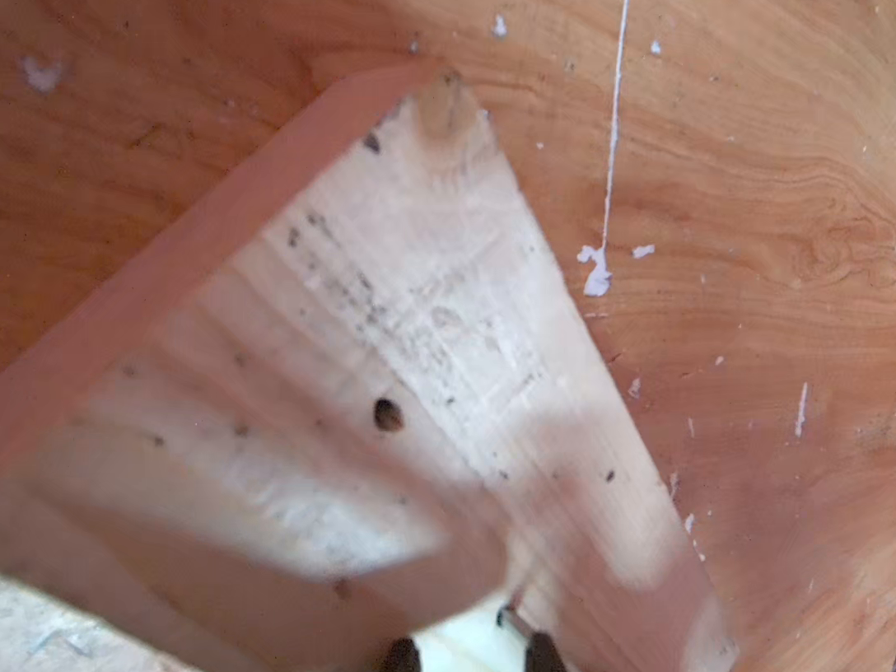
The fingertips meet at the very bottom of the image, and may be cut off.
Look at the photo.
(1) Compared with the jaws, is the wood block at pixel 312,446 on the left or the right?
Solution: For the wood block at pixel 312,446, it's left.
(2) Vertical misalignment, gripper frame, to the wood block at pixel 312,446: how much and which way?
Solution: A correction of 0.04 m up.
